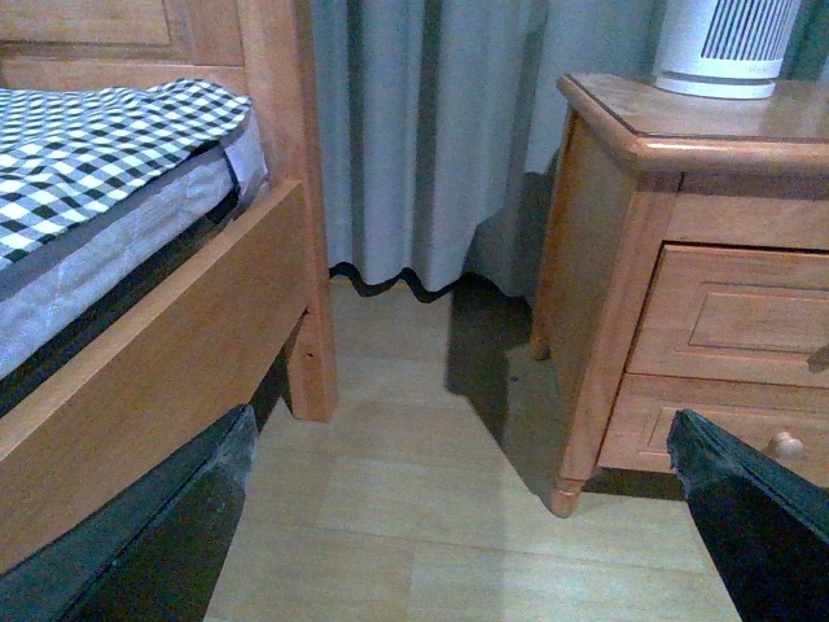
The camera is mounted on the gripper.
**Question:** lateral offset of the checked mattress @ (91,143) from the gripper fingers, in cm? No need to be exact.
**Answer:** left: 24 cm

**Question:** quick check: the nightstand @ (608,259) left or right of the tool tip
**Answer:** right

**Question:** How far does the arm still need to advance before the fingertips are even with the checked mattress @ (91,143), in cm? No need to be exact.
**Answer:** 31 cm

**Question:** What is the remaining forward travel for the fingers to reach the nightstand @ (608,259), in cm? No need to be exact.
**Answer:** 38 cm

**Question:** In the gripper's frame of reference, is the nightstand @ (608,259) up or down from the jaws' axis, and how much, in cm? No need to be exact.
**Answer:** down: 13 cm

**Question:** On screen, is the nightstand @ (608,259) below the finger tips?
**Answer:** no

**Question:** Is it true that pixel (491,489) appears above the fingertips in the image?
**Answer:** no

